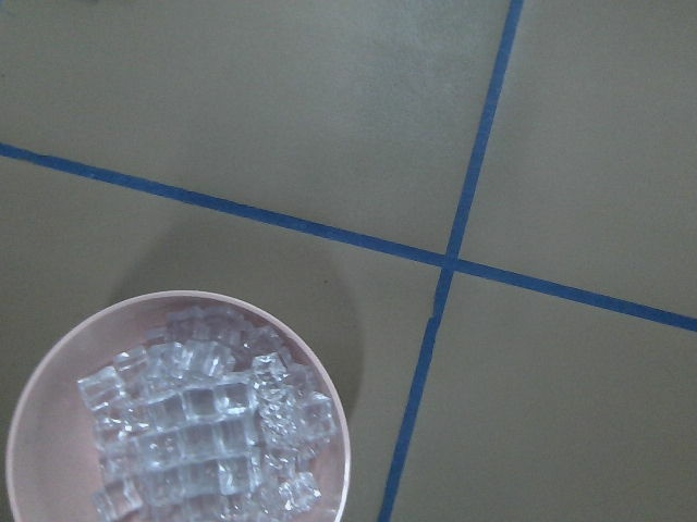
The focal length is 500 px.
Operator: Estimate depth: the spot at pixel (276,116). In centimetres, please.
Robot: approximately 39.9 cm
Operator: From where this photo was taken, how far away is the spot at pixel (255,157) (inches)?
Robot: approximately 15.7 in
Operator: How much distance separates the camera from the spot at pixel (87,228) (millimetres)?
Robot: approximately 397 mm
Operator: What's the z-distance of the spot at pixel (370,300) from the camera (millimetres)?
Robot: approximately 393 mm
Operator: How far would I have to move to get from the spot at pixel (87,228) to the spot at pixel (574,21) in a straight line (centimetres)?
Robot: approximately 42.0 cm
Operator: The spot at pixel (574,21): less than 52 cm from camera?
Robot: yes
